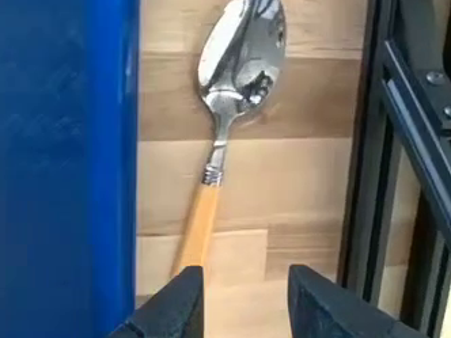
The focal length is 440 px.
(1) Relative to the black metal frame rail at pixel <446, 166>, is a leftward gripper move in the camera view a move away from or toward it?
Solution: away from
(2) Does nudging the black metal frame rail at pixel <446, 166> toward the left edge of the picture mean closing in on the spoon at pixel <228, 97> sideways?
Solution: yes
